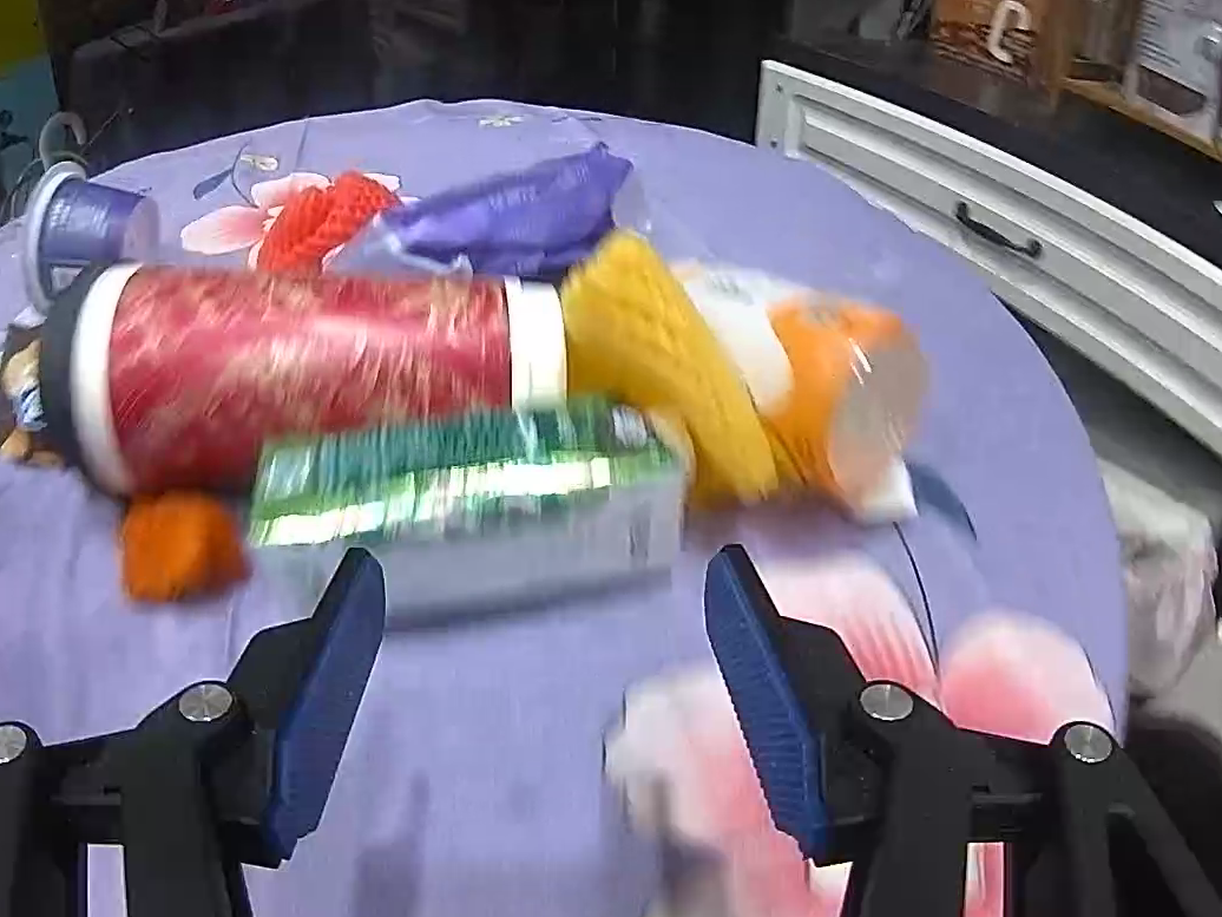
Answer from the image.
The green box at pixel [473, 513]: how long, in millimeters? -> roughly 119mm
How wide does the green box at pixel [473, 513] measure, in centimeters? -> roughly 5.5cm
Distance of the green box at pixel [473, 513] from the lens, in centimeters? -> roughly 18.5cm
